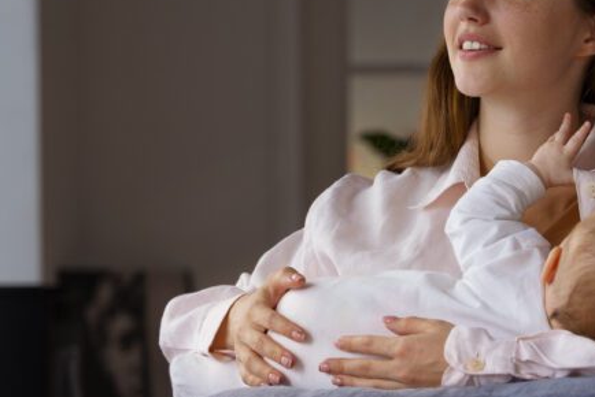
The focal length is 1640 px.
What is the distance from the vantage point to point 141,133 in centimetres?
538

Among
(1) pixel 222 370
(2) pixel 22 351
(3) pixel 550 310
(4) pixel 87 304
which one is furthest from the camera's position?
(4) pixel 87 304

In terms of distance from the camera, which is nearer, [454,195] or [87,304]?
[454,195]

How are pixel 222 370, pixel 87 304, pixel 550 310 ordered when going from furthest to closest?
1. pixel 87 304
2. pixel 222 370
3. pixel 550 310

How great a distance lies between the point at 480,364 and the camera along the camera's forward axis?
180cm

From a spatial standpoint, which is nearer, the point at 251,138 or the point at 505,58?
the point at 505,58

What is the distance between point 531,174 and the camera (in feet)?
6.55

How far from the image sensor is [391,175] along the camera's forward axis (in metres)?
2.36

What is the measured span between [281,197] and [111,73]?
68cm

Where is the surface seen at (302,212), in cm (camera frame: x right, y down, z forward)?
(2, 5, 538)

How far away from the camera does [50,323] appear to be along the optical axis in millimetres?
3608

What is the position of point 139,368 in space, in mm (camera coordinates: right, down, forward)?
(-457, 494, 4766)

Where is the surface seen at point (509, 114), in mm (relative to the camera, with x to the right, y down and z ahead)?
(299, -119, 2311)

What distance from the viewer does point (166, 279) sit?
520 cm

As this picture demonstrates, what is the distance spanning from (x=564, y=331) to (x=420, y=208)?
56 cm

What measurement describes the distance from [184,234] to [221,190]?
0.19 m

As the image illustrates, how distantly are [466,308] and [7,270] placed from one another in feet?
9.55

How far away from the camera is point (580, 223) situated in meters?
1.79

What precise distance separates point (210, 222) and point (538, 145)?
10.3 ft

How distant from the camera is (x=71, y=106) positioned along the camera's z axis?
17.2 ft

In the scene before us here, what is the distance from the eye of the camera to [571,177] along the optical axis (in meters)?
2.05

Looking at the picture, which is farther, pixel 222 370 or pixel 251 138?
pixel 251 138

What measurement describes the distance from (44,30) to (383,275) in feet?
9.77
